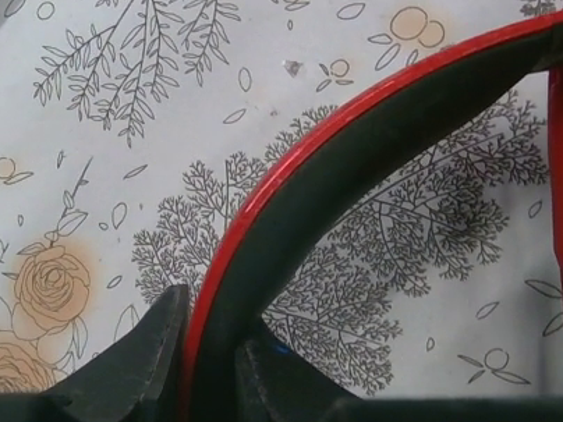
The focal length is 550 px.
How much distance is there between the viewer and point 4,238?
17.6 centimetres

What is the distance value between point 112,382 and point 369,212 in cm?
11.0

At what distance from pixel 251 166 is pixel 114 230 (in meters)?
0.05

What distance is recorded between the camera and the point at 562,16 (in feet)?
0.37

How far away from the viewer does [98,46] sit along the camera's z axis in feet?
0.58

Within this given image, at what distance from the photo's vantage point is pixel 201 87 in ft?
0.58

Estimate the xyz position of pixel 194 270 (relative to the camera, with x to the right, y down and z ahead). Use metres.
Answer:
(-0.028, 0.019, 0.174)

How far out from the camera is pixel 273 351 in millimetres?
98

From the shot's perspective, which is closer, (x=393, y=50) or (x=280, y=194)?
(x=280, y=194)

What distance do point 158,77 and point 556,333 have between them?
0.14 m

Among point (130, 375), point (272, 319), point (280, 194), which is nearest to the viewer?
point (130, 375)

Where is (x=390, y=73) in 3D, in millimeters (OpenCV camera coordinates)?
(33, -42, 175)

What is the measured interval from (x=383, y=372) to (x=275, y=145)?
0.08 meters

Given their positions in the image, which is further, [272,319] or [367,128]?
[272,319]

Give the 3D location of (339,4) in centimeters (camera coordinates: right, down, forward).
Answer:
(1.8, -6.4, 17.7)

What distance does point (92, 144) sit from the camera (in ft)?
0.58

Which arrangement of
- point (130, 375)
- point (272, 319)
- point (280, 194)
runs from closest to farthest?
point (130, 375) < point (280, 194) < point (272, 319)

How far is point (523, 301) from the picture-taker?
0.17 meters

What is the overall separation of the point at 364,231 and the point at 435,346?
0.133 feet

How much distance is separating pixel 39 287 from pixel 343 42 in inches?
5.00

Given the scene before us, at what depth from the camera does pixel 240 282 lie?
108 millimetres

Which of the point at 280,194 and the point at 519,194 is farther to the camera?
the point at 519,194

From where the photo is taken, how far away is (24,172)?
0.581 ft
